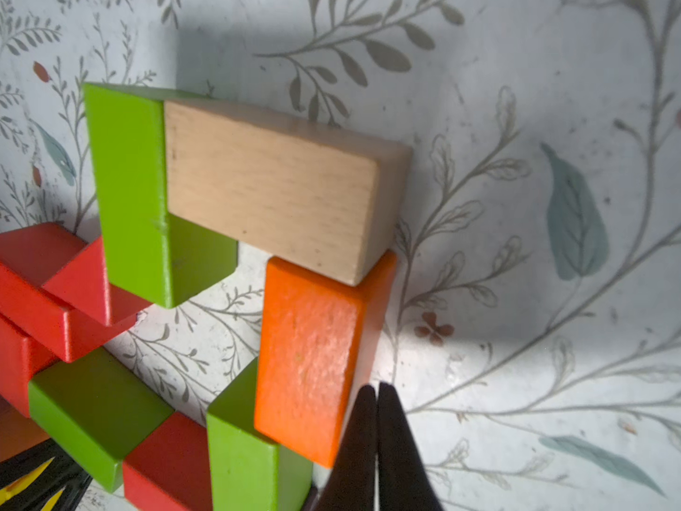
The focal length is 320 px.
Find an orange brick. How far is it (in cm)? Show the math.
Location: (309, 362)
Edges: (261, 329), (356, 360)
Apparent span = √((356 − 261)² + (360 − 329)²) = 100 px
Physical span ≈ 2.9 cm
Distance from the camera = focal length × physical span ÷ apparent span = 320 × 2.9 ÷ 100 = 9.3 cm
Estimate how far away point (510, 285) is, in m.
0.093
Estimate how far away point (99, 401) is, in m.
0.160
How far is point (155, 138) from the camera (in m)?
0.084
